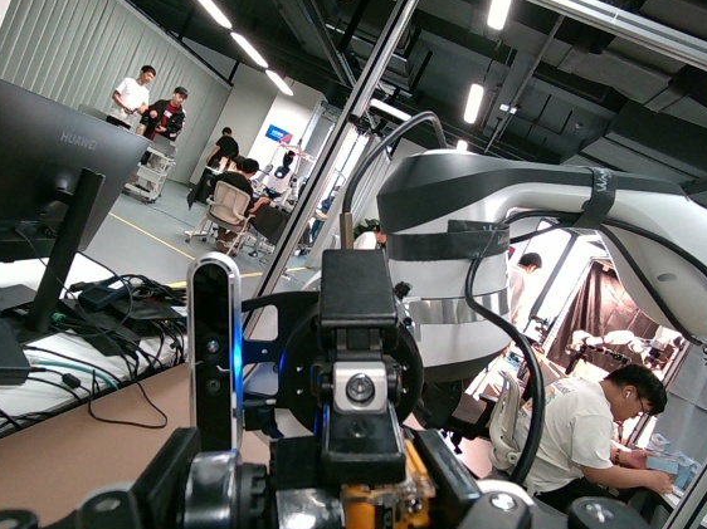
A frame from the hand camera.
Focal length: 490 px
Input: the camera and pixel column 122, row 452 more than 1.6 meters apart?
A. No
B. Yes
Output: A
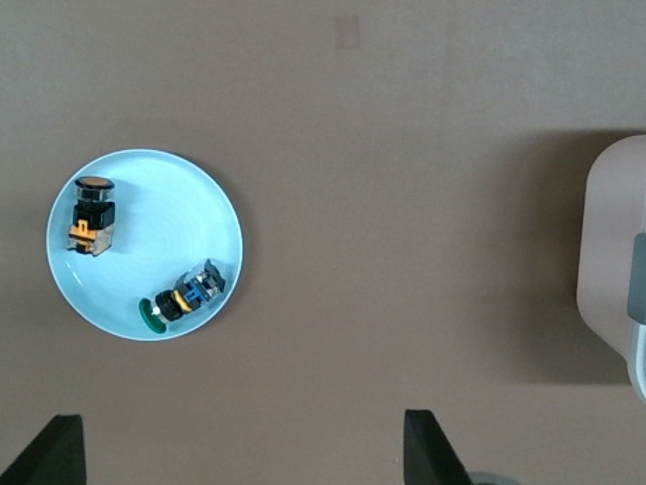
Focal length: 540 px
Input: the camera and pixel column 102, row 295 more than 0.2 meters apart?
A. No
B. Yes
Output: B
